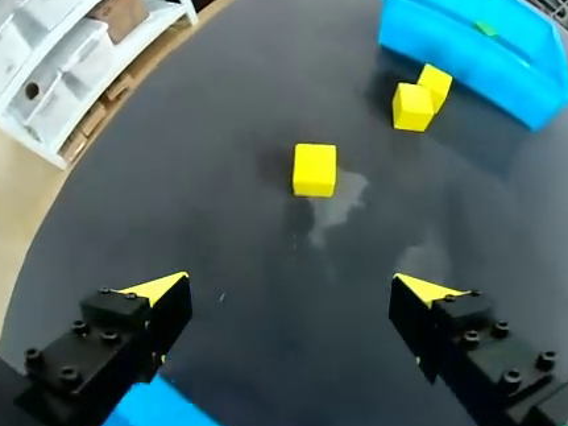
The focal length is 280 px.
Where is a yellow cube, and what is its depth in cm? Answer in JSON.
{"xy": [312, 178], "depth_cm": 19.7}
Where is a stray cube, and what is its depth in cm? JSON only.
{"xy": [432, 79], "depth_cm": 22.2}
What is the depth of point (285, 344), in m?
0.180
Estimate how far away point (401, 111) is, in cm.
21.6
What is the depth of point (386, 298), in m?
0.187
